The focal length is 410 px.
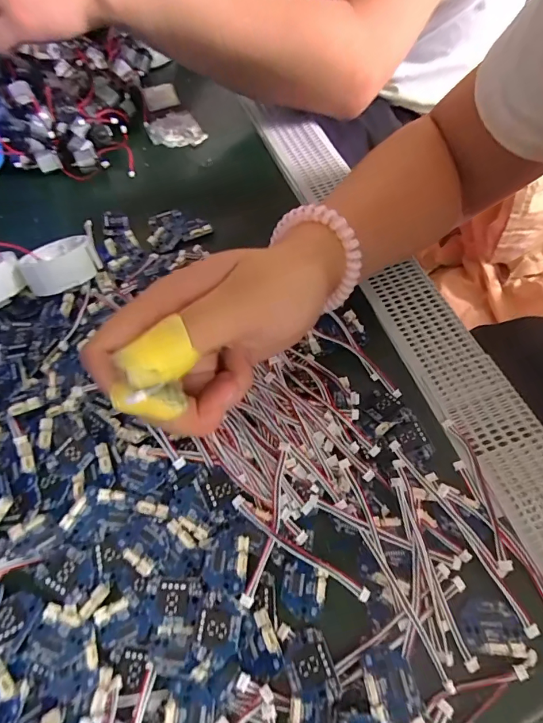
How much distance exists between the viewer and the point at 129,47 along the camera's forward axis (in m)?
0.436

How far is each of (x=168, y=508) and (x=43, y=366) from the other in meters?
0.137

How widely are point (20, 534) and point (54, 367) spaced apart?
105mm

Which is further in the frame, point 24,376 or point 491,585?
point 24,376

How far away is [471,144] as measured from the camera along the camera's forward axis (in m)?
0.294

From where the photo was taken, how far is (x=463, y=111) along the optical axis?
291 mm

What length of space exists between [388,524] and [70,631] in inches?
6.67

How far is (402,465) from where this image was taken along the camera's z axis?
236 millimetres

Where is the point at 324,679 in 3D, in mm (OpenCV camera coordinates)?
(24, 145, 189)

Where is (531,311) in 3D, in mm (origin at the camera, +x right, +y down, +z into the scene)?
(551, -106, 893)

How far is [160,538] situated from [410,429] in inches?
6.15

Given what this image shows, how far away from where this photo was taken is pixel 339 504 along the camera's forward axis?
0.225 m

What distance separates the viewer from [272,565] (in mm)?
218

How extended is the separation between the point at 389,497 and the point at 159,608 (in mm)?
135

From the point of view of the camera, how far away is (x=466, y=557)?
0.214m

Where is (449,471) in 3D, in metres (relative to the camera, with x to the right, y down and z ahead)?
(0.103, 0.064, 0.242)

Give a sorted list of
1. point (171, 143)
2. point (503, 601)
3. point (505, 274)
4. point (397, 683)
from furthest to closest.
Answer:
point (505, 274) > point (171, 143) > point (503, 601) > point (397, 683)

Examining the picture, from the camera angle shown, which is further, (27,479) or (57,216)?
(57,216)

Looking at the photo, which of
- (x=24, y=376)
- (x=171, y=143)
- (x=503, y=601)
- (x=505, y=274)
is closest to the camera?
(x=503, y=601)

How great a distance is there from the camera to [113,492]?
0.761ft

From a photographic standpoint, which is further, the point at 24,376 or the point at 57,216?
the point at 57,216

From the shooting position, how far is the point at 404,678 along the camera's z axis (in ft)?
0.615

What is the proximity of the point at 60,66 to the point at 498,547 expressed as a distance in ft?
1.875
